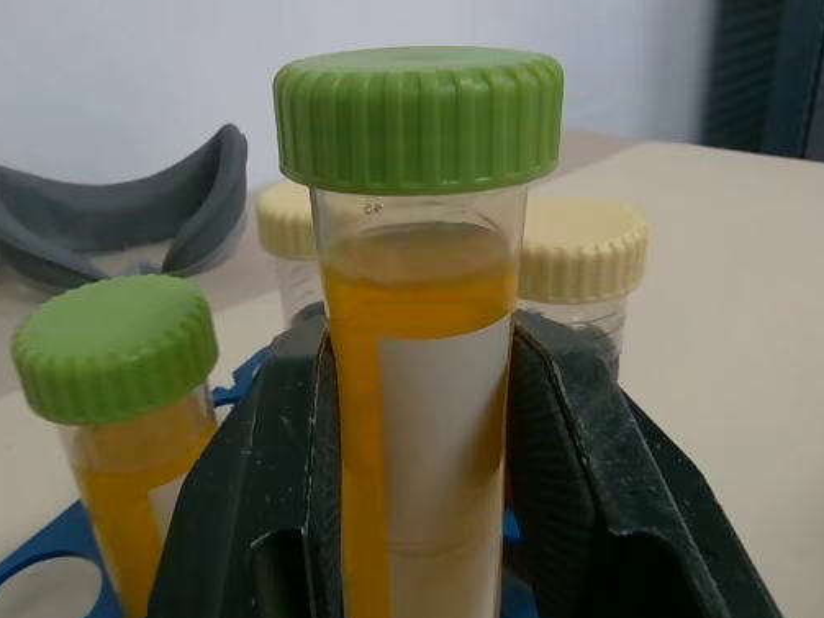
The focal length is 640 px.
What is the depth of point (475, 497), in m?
0.09
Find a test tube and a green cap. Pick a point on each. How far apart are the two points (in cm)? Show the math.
Test tube: at (420, 145), depth ≈ 6.8 cm
Green cap: at (118, 348), depth ≈ 11.5 cm
Difference in the image plane ≈ 5.6 cm
Depth difference = 11.5 - 6.8 = 4.7 cm
Distance = sqrt(difference in the image plane^2 + depth difference^2) = sqrt(5.6^2 + 4.7^2) = 7.3 cm
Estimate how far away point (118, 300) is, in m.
0.14
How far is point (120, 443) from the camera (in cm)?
12.2
